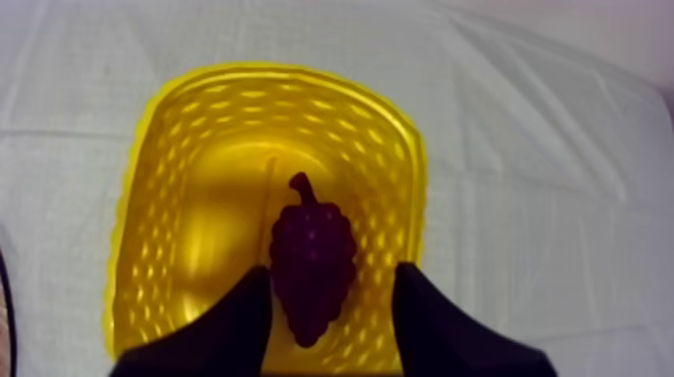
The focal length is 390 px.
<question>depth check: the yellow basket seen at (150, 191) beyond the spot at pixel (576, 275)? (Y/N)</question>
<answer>N</answer>
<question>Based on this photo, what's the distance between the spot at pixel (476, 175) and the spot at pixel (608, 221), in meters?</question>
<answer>Close to 0.207 m.</answer>
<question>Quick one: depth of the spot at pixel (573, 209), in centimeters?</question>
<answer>Estimated at 39.1 cm.</answer>
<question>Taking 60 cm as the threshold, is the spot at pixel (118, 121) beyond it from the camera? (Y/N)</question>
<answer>N</answer>
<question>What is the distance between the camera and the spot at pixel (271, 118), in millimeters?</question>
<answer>Roughly 292 mm from the viewpoint.</answer>
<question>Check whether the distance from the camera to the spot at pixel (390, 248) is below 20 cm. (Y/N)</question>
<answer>N</answer>
